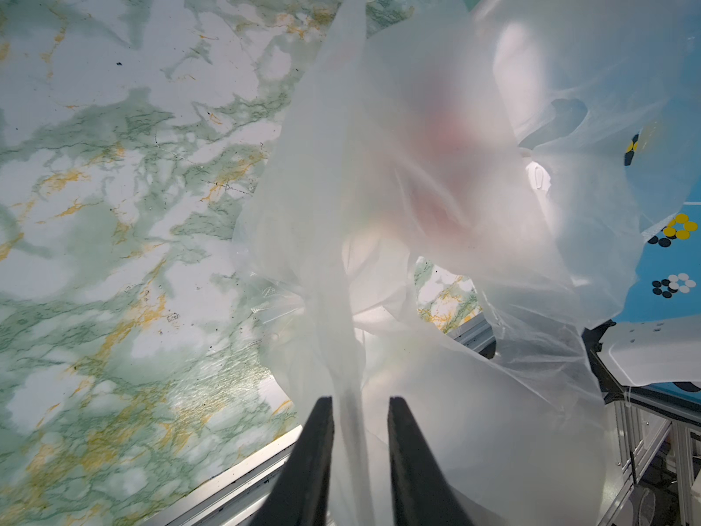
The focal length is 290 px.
Estimate how far from the lens the spot at pixel (45, 456) is. Answer: 246 mm
Let me know the depth of the spot at pixel (112, 382). Answer: 263 mm
What is the range offset of the spot at pixel (466, 336) behind the spot at pixel (221, 161)? Answer: 183 mm
Compute the norm of the vector from the spot at pixel (231, 186) to the spot at pixel (221, 161). Answer: 24 mm
Distance, the spot at pixel (112, 382) to the spot at pixel (45, 456)? Answer: 63 mm
Calculate the distance from the spot at pixel (163, 34) to the spot at pixel (466, 336). Answer: 511 mm
